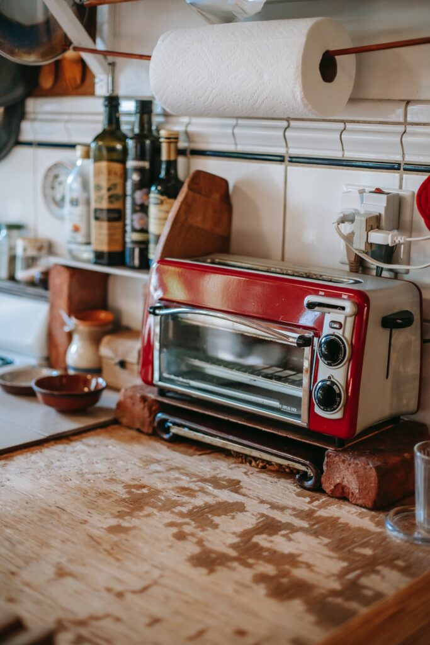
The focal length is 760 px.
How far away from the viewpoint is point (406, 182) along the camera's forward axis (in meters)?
1.39

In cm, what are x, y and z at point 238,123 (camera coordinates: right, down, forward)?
(5, -42, 162)

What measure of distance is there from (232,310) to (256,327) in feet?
0.23

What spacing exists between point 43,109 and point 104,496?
1.21 metres

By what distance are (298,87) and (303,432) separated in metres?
0.58

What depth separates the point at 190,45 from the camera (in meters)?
1.41

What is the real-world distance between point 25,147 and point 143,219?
1.97ft

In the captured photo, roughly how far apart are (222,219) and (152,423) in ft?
1.52

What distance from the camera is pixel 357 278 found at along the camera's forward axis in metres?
1.34

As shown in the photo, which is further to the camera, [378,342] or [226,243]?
[226,243]

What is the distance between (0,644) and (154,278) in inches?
30.8

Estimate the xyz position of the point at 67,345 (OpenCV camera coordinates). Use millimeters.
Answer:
(-378, 59, 1939)

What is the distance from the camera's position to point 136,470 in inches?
53.4

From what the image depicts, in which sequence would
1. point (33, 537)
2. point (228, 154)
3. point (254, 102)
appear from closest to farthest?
point (33, 537) < point (254, 102) < point (228, 154)

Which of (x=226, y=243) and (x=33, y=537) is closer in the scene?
(x=33, y=537)

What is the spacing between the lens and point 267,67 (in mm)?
1293

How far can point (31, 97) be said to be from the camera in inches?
81.9

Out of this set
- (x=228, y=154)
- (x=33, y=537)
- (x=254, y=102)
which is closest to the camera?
(x=33, y=537)

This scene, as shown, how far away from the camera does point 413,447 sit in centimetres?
130

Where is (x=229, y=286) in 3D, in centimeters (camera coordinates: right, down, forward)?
(3, -6, 136)

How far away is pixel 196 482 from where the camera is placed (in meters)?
1.32

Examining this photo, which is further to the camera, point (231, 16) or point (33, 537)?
point (231, 16)

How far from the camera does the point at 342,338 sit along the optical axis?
121cm
